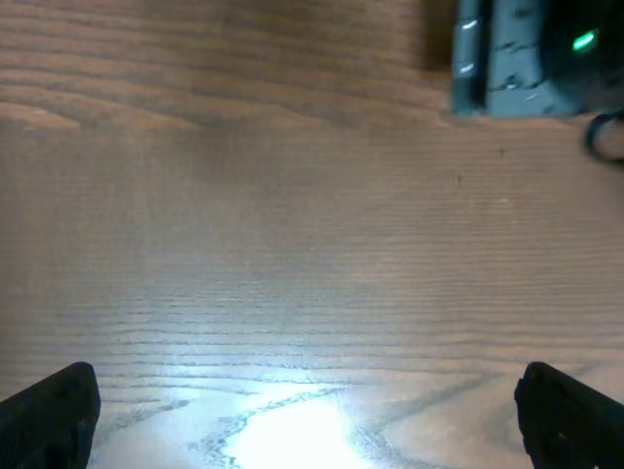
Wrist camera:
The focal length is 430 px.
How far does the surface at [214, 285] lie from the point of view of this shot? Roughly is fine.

Around 29 centimetres.

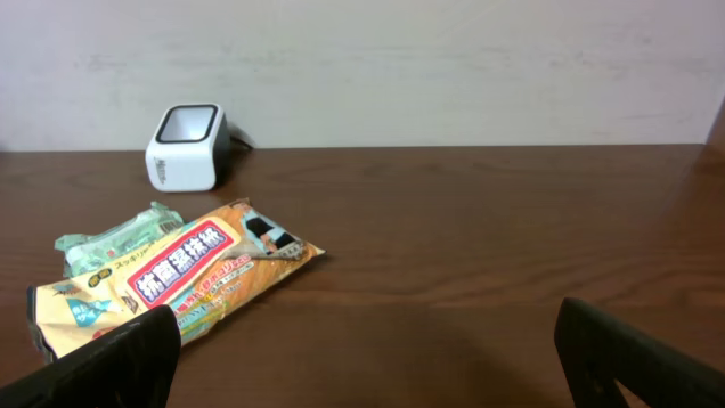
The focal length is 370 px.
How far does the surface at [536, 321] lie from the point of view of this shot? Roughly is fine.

Around 30 centimetres.

